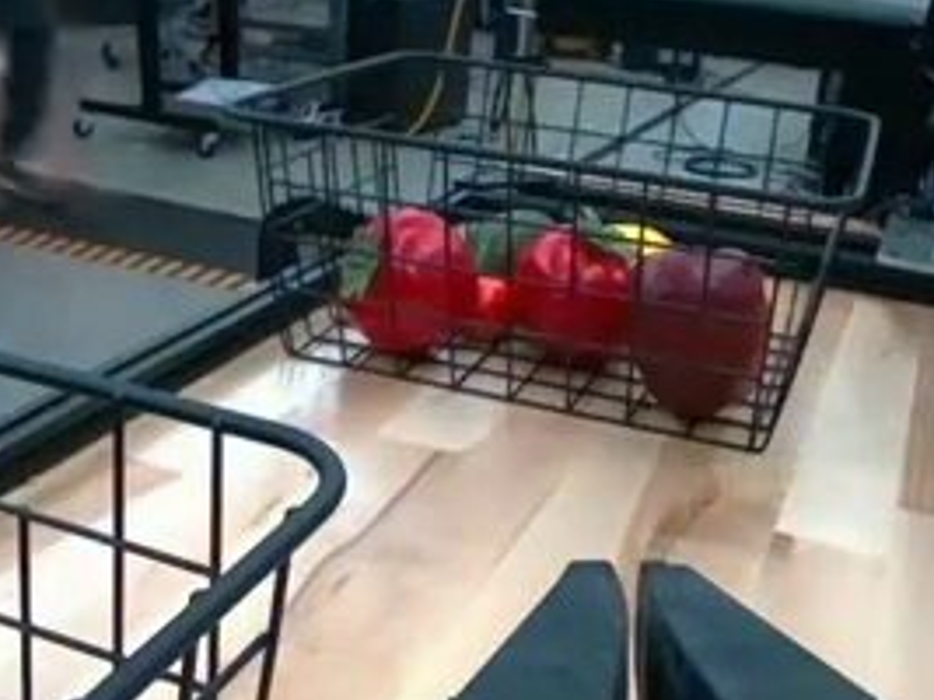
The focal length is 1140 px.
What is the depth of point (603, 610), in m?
0.092
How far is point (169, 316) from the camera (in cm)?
281.9
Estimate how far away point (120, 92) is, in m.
4.630
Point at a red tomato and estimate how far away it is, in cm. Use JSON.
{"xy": [404, 271], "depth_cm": 53.7}
